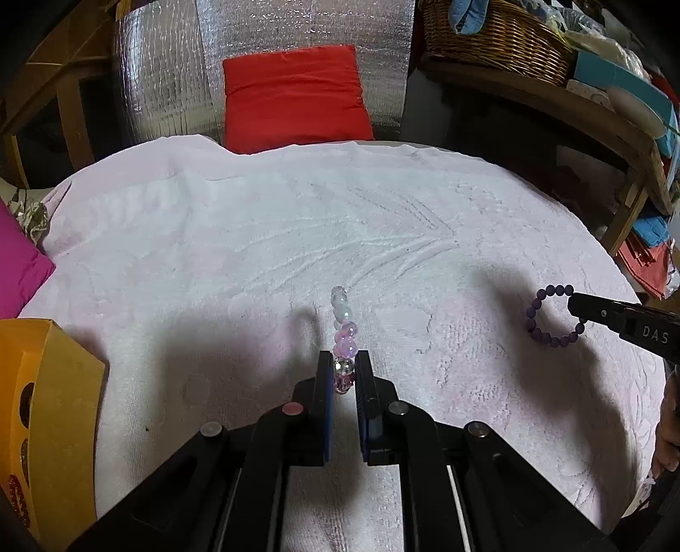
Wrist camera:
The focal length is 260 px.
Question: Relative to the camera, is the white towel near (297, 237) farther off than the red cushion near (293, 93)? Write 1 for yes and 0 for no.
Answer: 0

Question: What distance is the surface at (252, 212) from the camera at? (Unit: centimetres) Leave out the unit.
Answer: 27.4

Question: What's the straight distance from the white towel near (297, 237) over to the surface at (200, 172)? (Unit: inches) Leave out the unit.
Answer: 10.1

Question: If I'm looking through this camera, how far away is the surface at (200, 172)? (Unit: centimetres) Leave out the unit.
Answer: 34.7

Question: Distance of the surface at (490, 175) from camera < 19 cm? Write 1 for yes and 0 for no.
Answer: 0

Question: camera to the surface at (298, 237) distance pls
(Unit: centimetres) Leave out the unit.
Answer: 23.9

